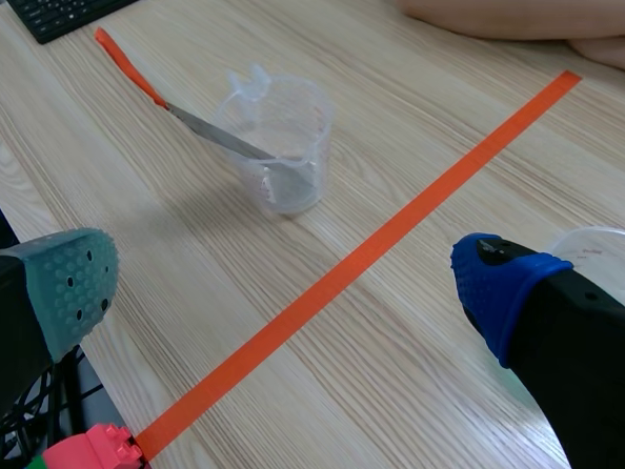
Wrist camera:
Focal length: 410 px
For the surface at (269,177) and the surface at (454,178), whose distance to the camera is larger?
surface at (454,178)
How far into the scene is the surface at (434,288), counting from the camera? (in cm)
32.8
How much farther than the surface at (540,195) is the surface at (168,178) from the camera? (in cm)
5.5
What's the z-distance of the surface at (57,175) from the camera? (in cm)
43.5
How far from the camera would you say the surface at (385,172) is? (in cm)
39.3
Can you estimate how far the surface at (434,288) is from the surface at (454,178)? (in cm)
11.4
